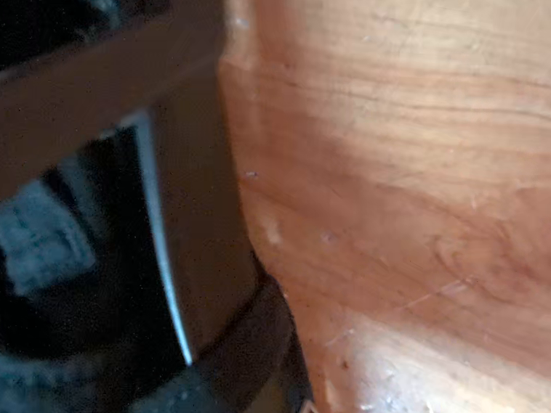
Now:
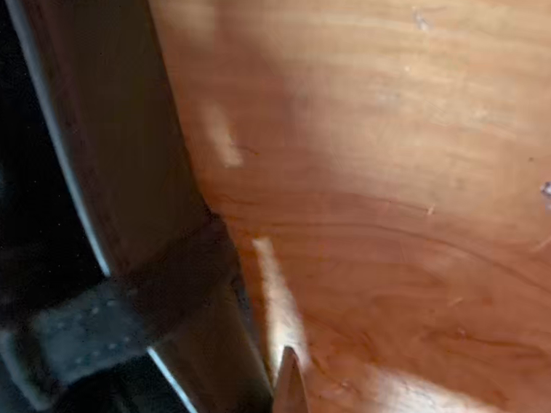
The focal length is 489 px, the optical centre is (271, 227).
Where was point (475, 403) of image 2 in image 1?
out of view
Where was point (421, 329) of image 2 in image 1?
out of view
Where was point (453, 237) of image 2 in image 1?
out of view
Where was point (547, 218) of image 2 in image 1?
out of view
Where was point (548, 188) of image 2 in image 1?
out of view
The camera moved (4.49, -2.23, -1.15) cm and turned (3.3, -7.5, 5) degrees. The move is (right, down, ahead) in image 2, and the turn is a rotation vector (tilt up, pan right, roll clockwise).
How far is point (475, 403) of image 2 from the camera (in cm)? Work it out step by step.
Same point in image 1: out of view, so can't triangulate
Estimated depth ≈ 10.8 cm
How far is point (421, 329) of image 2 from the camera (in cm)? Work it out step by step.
Same point in image 1: out of view, so can't triangulate
Estimated depth ≈ 11.0 cm
